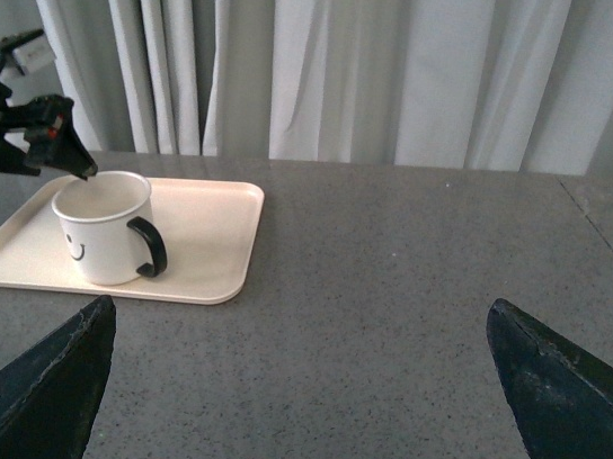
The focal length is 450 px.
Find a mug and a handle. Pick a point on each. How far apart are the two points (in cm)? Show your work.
Mug: at (115, 244), depth ≈ 43.0 cm
Handle: at (138, 224), depth ≈ 42.4 cm
Gap across the image ≈ 3.1 cm
Depth gap = 43.0 - 42.4 = 0.6 cm
Total distance = √(gap across the image² + depth gap²) = √(3.1² + 0.6²) = 3.2 cm
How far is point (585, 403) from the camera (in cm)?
7.3
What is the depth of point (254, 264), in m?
0.487
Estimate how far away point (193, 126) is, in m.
0.699
